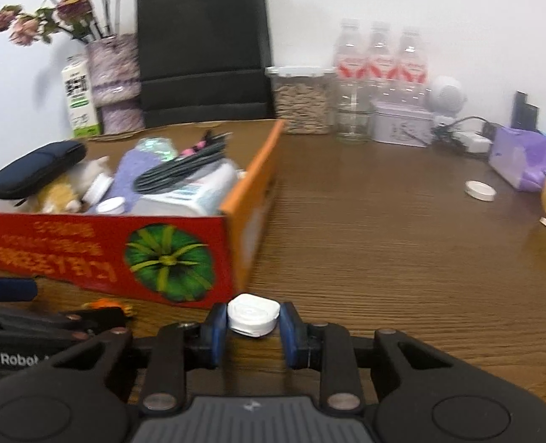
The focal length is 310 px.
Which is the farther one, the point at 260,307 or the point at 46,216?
the point at 46,216

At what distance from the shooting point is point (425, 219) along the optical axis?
0.29m

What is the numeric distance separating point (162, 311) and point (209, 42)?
0.50m

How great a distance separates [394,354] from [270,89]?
1.778 ft

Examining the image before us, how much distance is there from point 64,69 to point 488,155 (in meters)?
0.94

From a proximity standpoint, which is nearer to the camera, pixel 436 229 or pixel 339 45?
pixel 436 229

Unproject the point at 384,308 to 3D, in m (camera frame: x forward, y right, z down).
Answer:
(0.195, 0.076, 0.057)

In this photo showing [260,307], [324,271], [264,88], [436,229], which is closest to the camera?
[260,307]

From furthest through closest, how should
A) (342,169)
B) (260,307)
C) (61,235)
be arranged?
(342,169)
(61,235)
(260,307)

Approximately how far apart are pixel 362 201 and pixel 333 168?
0.10 m

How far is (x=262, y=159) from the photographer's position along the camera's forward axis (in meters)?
0.23

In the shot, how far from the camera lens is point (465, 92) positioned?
21.94 inches

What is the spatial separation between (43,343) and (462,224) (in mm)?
346

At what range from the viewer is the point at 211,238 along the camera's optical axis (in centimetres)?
16.4

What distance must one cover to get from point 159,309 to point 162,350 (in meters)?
0.13

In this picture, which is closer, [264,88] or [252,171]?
[252,171]

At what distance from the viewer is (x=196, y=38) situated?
500 millimetres

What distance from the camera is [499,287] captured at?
0.653 feet

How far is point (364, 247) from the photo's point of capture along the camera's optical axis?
254 mm

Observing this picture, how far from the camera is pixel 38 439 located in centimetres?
3.2

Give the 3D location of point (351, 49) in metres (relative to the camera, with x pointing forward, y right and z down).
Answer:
(0.535, 0.157, -0.338)

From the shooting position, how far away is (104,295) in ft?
0.68

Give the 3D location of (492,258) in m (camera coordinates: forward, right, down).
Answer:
(0.232, 0.200, 0.030)
